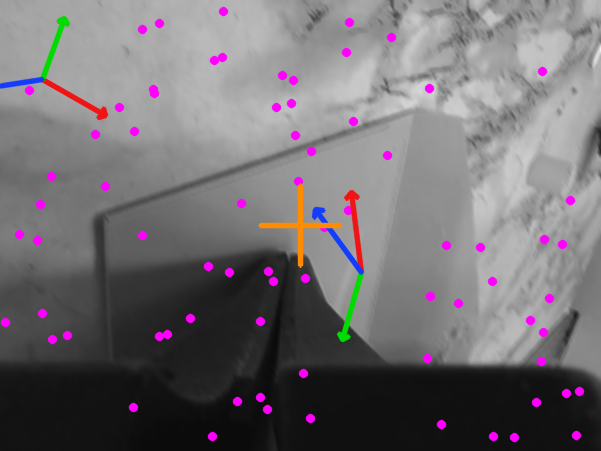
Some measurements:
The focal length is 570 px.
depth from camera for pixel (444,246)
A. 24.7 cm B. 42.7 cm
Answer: A
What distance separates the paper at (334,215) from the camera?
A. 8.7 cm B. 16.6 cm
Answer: B
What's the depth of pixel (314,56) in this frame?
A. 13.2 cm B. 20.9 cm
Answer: A
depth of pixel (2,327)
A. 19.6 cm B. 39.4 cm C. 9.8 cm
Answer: C
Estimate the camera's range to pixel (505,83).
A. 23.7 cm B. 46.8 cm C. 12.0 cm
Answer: A
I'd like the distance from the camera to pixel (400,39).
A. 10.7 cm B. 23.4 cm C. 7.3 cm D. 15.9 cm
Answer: D
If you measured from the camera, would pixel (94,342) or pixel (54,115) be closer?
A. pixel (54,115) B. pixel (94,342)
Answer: A
